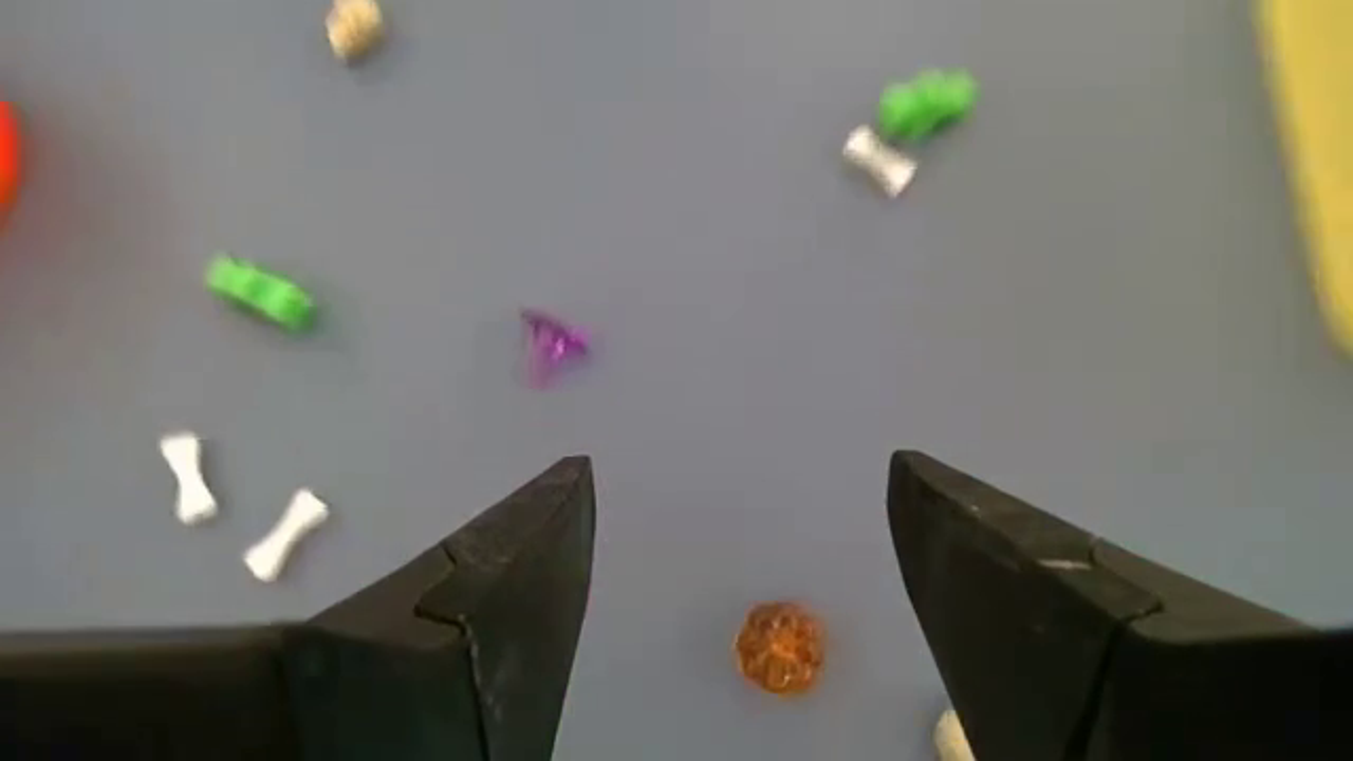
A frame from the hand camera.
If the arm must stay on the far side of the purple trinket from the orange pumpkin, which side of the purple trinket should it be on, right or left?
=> left
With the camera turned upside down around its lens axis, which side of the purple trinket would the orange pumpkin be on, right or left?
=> left
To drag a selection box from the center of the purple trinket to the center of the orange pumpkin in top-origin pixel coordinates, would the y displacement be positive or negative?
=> positive
